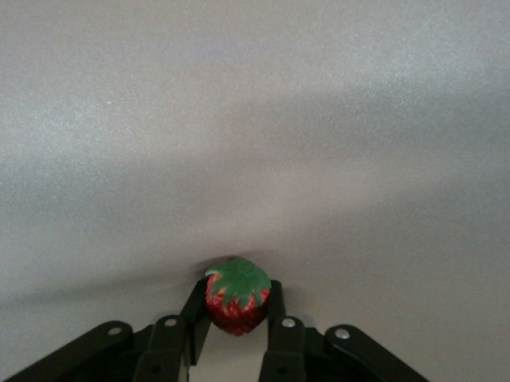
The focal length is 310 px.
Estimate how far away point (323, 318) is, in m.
0.156
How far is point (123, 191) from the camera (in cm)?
14.1
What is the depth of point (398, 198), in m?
0.144
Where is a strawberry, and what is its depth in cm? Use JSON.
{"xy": [237, 284], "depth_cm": 13.3}
